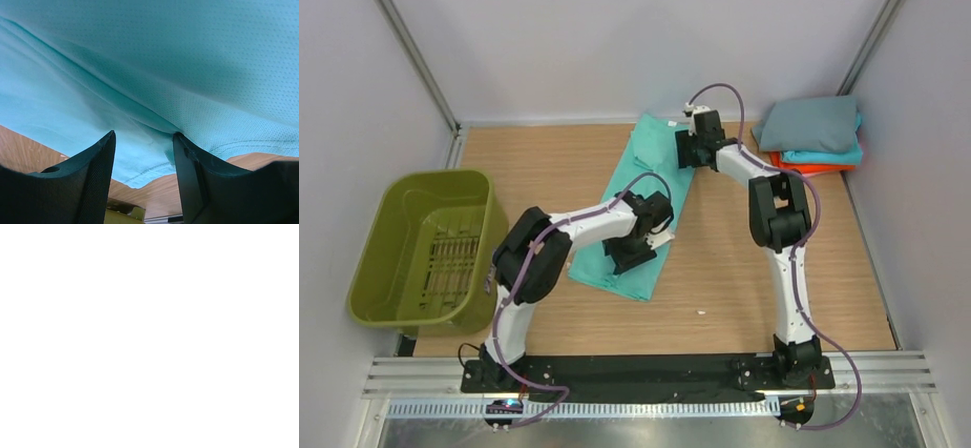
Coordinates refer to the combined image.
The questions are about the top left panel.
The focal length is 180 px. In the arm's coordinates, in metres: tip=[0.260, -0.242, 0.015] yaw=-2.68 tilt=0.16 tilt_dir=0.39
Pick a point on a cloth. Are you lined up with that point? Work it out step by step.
Cloth: pixel (154, 70)
Spot straight below the gripper: (146, 132)
Offset right in the image ≈ 0.005 m
Offset up in the image ≈ 0.064 m
Image right, in the arm's axes = (cos(yaw), sin(yaw)) = (cos(-2.68), sin(-2.68)) = (-0.895, -0.445)
Image up, in the arm's axes = (-sin(yaw), cos(yaw)) = (0.445, -0.895)
Move = offset right · image right + offset up · image up = 0.005 · (-0.895, -0.445) + 0.064 · (0.445, -0.895) = (0.024, -0.060) m
Goal = tip + move = (0.260, -0.242) + (0.024, -0.060) = (0.284, -0.302) m
Distance to move = √(0.024² + (-0.060)²) = 0.065 m
Lined up (within 0.02 m)? 0.065 ≥ 0.02, so no
